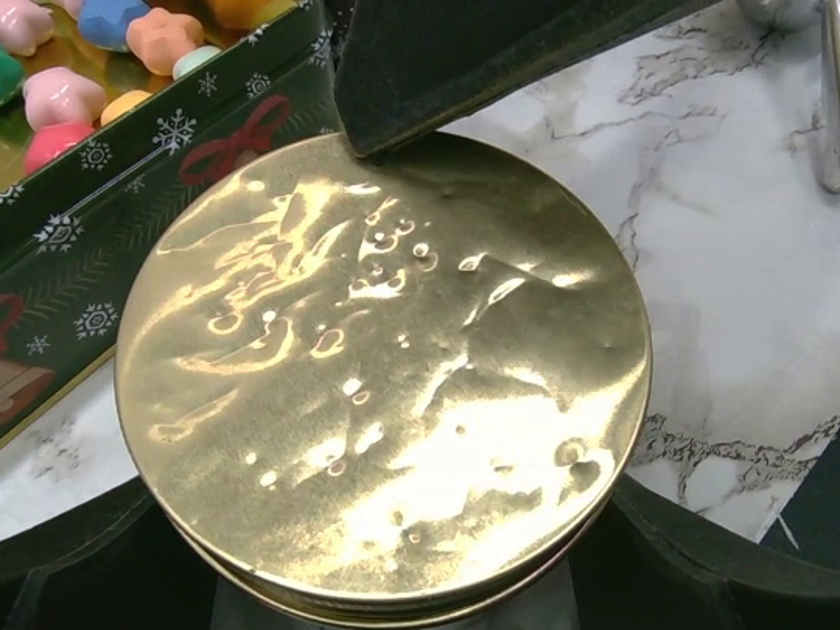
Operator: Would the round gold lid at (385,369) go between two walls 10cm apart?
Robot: yes
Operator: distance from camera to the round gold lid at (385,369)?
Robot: It's 9.0cm away.
